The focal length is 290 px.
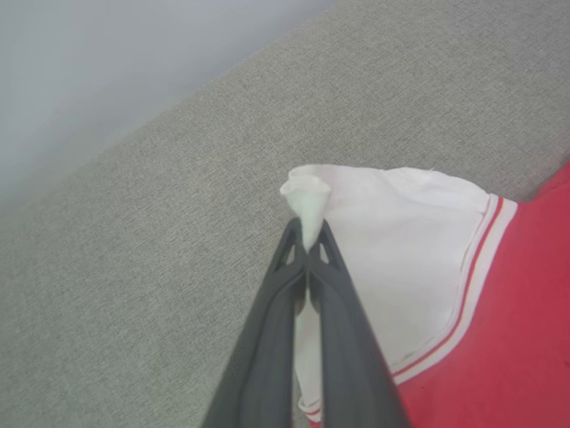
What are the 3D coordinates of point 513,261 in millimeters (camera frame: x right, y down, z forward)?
(143, 30, 165)

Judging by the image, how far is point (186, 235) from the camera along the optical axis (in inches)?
8.52

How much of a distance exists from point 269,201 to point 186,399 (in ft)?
0.434

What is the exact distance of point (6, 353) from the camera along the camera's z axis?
0.219 metres

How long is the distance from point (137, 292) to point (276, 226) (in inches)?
4.10

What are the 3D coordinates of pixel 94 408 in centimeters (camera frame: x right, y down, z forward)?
(-11.9, 12.2, 19.2)

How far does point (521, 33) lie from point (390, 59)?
11.7 cm

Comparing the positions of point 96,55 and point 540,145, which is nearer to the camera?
point 540,145

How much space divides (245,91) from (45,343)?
9.40 inches

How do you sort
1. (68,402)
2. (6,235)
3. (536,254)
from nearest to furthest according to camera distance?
(536,254)
(68,402)
(6,235)

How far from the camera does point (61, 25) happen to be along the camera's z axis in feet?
1.008

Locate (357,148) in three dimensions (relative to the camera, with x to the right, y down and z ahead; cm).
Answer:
(5.4, -4.9, 21.0)

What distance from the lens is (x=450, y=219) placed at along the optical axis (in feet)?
0.569

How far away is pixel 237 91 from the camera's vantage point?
0.257 m

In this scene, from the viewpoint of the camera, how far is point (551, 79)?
0.196 meters

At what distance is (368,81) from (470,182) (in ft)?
0.377

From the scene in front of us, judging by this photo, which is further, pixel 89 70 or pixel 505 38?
pixel 89 70

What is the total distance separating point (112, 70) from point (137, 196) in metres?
0.215

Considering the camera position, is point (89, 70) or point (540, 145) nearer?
point (540, 145)

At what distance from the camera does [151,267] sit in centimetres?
21.4

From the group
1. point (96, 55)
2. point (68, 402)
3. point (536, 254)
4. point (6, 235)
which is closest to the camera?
point (536, 254)

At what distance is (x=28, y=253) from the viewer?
0.244m

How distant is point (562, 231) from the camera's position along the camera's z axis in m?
0.163
